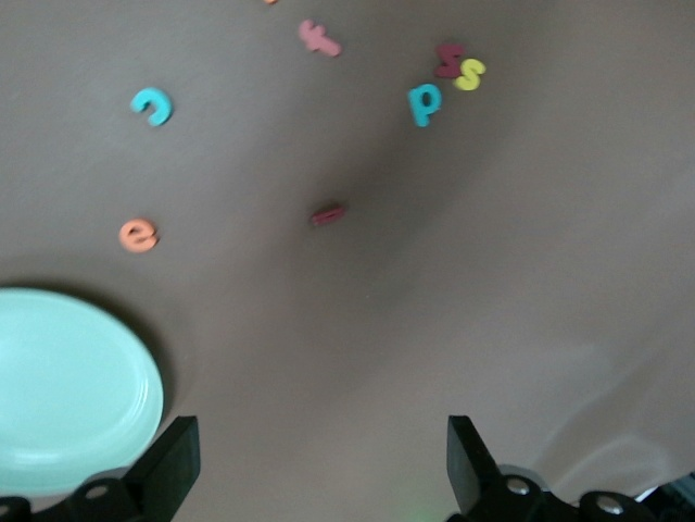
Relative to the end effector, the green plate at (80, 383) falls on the left.
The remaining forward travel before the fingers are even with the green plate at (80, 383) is 19.9 centimeters.
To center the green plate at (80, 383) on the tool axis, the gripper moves 22.9 centimeters to the left and 5.9 centimeters down.
